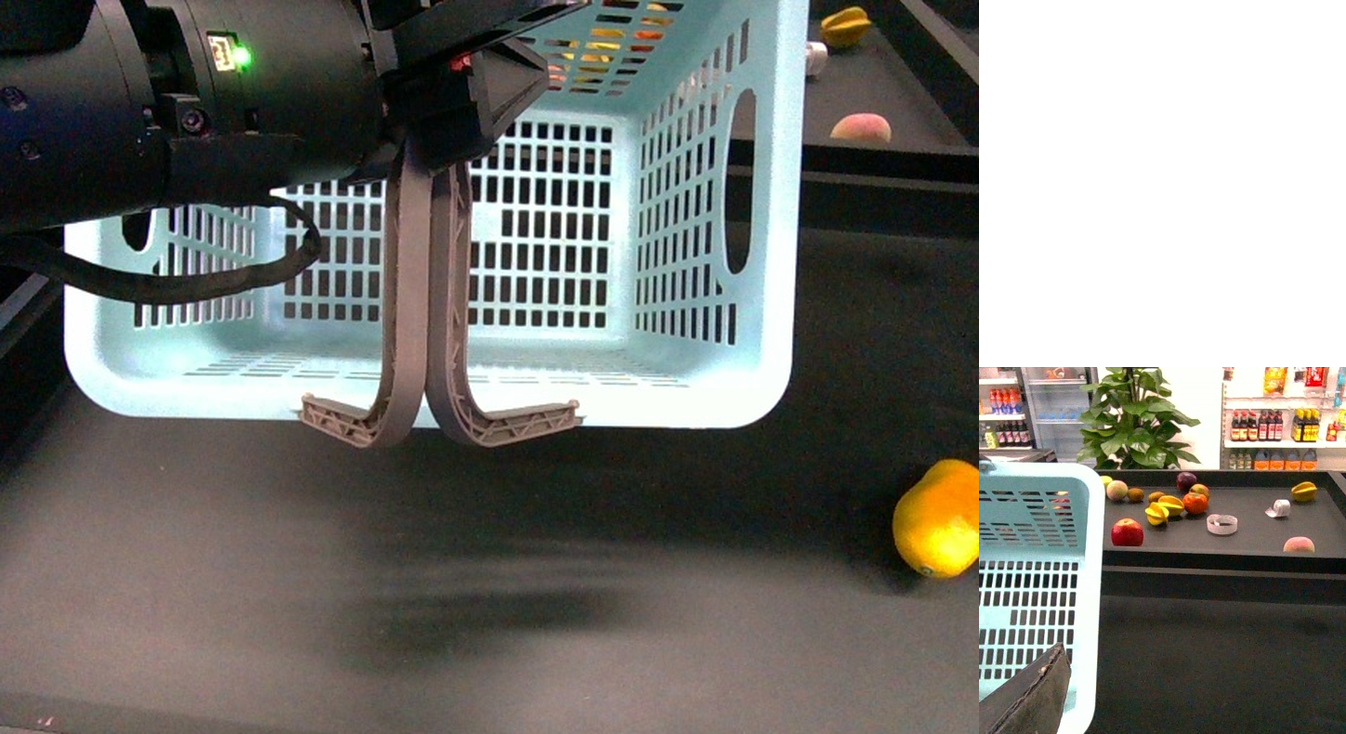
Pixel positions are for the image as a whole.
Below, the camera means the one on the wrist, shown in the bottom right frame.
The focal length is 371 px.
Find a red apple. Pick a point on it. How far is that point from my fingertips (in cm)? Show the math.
Where the fingertips would meet: at (1211, 652), depth ≈ 10.0 cm
Red apple: at (1127, 532), depth ≈ 102.3 cm
Forward = object depth − fingertip depth = 102.3 − 10.0 = 92.3 cm
Right of the fingertips ≈ -15.7 cm
Down from the fingertips ≈ -12.3 cm
Total distance = √(forward² + right² + down²) = √(92.3² + (-15.7)² + (-12.3)²) = 94.4 cm
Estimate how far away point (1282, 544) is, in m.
1.066
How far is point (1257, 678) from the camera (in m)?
0.646
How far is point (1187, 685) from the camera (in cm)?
63.5
